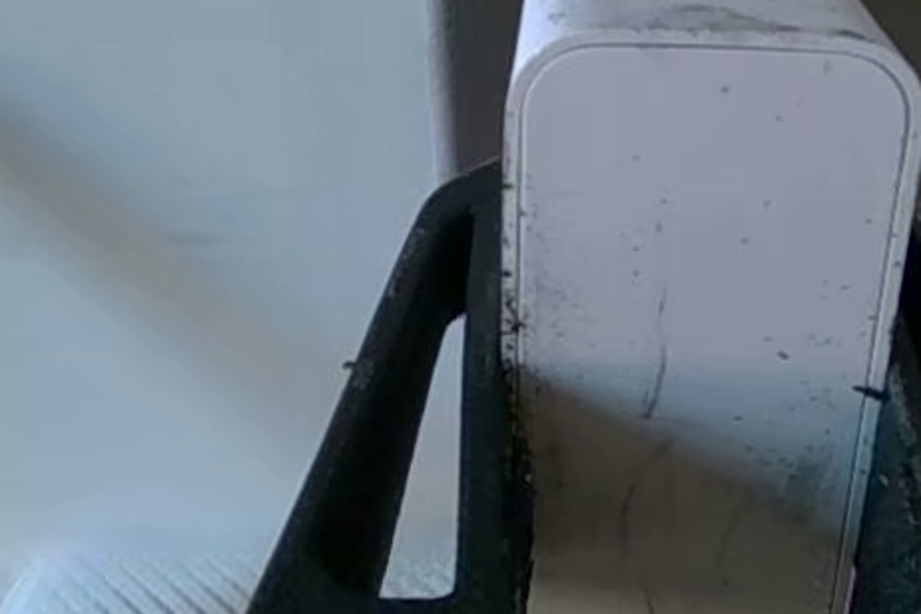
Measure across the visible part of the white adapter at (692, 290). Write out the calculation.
Real size ~ 2.9 cm
Opposite edges: (503, 274), (894, 307)
Size in the image = sqrt((894 - 503)**2 + (307 - 274)**2) = 392 px
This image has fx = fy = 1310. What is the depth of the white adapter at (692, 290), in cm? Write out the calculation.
Depth = focal length * real size / size in the image = 1310 * 2.9 / 392 = 9.7 cm
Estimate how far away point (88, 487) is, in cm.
27.1
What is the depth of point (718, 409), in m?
0.099
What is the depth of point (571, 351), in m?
0.098
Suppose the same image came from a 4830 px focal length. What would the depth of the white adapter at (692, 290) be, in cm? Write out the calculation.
Depth = focal length * real size / size in the image = 4830 * 2.9 / 392 = 35.7 cm
